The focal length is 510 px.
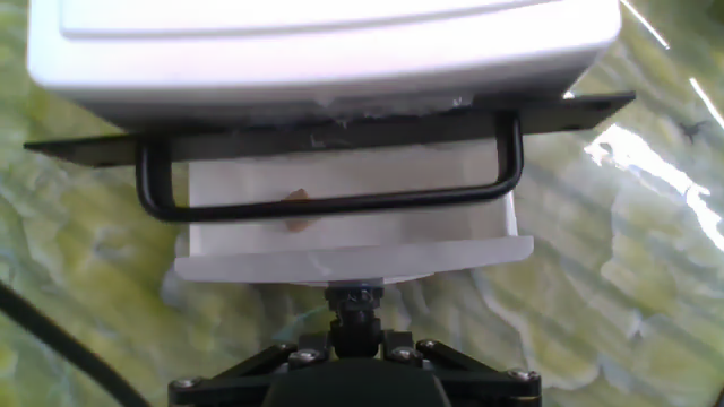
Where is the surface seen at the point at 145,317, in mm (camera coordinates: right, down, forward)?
(-143, 77, 333)

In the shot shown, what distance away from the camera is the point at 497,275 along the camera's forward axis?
326 millimetres

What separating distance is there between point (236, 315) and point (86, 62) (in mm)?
217

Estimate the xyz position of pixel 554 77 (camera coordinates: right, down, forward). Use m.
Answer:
(0.059, -0.038, 0.159)

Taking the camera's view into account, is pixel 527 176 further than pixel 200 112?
Yes

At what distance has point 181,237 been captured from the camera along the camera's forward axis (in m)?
0.340

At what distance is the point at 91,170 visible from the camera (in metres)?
0.350

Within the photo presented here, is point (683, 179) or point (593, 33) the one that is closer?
point (593, 33)

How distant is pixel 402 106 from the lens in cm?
16.8

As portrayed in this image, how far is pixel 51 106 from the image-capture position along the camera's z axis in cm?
35.8

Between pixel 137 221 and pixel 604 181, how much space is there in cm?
30.8

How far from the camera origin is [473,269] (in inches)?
12.89

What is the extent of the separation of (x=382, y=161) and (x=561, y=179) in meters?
0.165

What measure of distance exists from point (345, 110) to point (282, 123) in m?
0.026

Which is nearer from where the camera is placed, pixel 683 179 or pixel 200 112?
pixel 200 112

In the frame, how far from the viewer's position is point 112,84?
0.146 m

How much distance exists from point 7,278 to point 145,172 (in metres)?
0.236

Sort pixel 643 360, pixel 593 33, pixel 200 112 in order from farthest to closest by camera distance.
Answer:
pixel 643 360 → pixel 200 112 → pixel 593 33

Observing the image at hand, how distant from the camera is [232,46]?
0.469 feet

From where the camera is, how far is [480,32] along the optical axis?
14.0cm

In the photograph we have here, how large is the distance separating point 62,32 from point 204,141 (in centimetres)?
5.6

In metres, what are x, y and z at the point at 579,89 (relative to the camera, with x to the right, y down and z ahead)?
(0.142, -0.072, 0.341)

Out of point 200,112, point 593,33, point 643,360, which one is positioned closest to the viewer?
point 593,33
